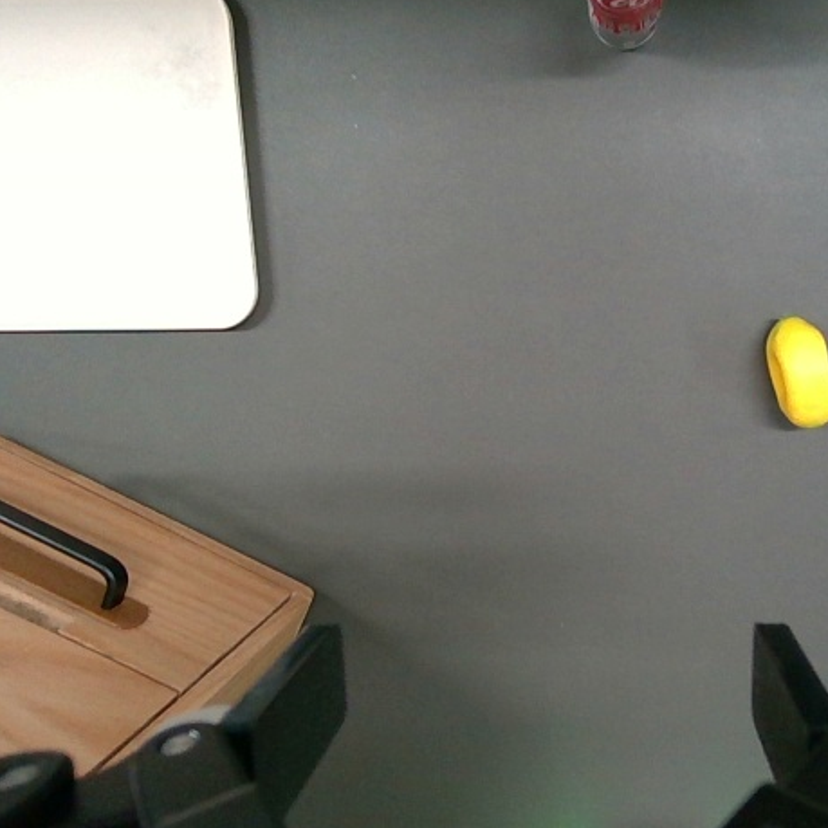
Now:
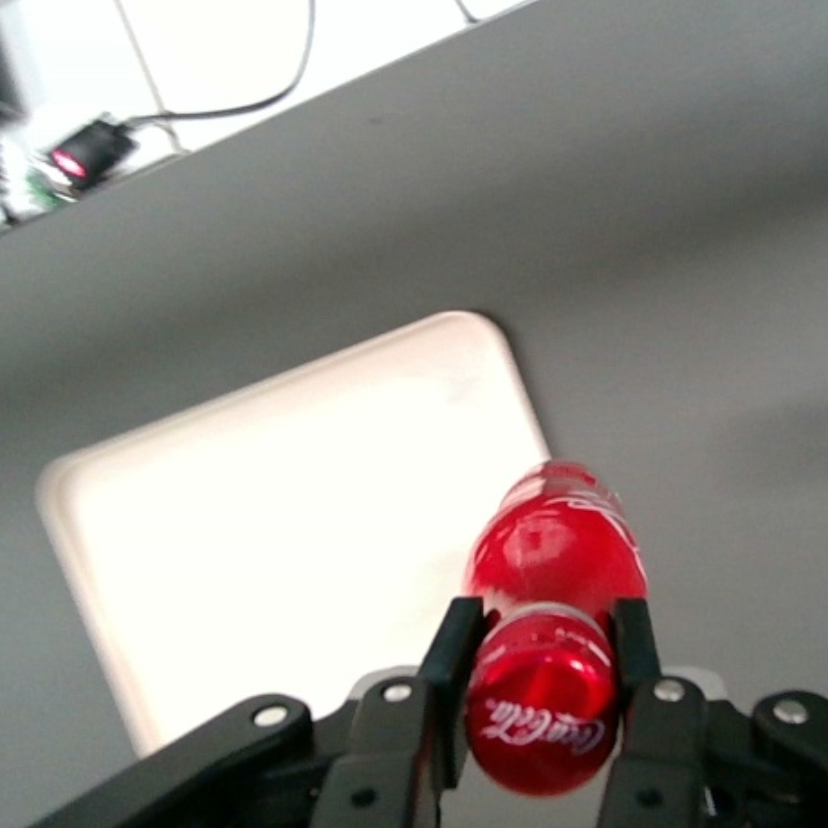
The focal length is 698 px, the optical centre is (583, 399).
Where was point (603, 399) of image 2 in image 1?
[304, 110]
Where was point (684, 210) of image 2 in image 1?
out of view
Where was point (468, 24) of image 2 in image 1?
out of view
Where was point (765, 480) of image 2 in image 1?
[419, 228]
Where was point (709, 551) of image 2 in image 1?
[357, 273]
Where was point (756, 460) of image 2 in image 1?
[417, 209]
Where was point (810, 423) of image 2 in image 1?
[470, 191]
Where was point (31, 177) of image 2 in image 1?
out of view
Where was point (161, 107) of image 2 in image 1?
out of view
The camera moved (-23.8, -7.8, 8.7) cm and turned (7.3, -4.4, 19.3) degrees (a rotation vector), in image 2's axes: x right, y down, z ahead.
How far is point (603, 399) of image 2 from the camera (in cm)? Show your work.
In image 1: (304, 110)
Lens distortion: small
Without the rotation = (304, 110) rotated by (-7.3, 4.4, -19.3) degrees = (312, 306)
Shift in x = 312 - 603 = -291 px
Pixels from centre = 312 - 583 = -271 px
Depth = (focal length × move right - pixels from centre × move ahead) / shift = (698 × (-23.8) - (-271) × 8.7) / (-291) = (-16612.4 - (-2357.7)) / (-291) = -14254.7 / (-291) = 49.0 cm
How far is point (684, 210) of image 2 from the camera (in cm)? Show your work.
In image 1: out of view, so can't triangulate
Depth by eye ≈ 47.0 cm
